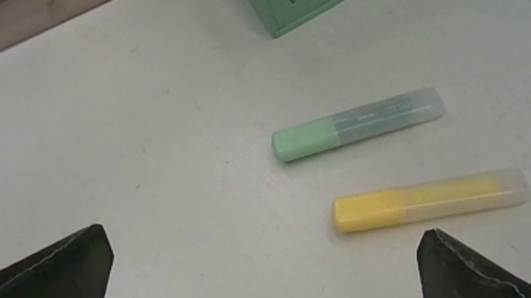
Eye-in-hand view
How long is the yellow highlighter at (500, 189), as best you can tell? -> 11.6 cm
